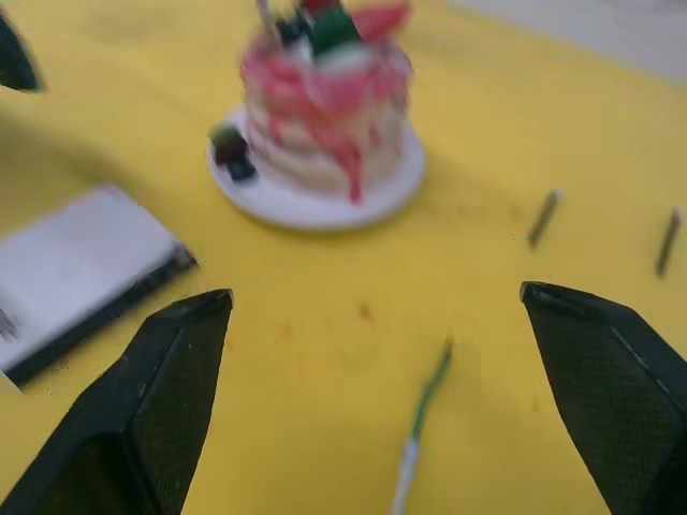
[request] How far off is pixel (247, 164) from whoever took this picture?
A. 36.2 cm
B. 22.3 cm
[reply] B. 22.3 cm
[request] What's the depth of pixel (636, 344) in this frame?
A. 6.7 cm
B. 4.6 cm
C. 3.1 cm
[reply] A. 6.7 cm
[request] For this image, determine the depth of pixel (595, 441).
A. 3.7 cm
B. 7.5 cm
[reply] B. 7.5 cm
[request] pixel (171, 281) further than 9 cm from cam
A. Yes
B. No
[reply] A. Yes
